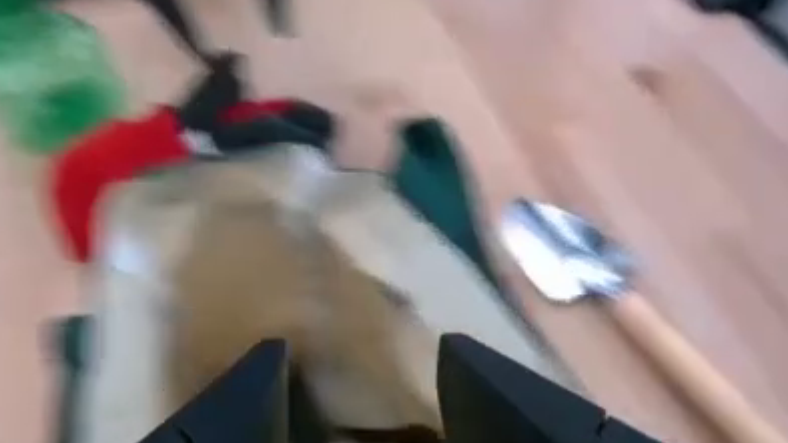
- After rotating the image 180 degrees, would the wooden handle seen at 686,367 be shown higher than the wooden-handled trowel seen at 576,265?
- yes
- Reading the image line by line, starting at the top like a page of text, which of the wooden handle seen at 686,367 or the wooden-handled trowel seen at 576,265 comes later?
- the wooden handle
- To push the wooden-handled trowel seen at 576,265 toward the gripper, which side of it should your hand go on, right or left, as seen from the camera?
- right
